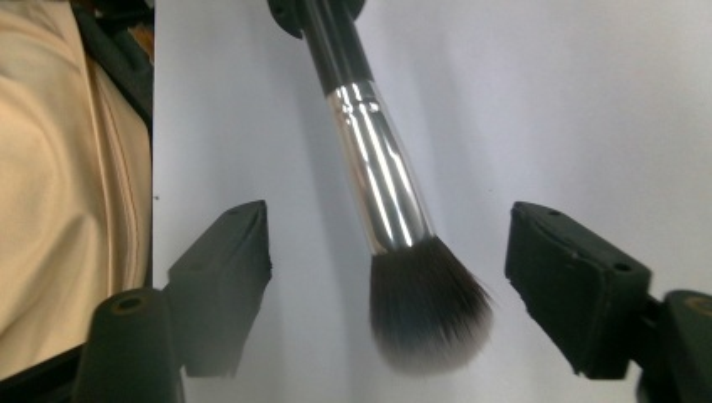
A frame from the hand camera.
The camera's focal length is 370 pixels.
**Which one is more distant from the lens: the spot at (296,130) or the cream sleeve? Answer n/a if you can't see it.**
the cream sleeve

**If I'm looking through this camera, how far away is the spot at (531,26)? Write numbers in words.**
eighteen centimetres

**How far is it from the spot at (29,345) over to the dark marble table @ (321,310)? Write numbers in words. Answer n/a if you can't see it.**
n/a

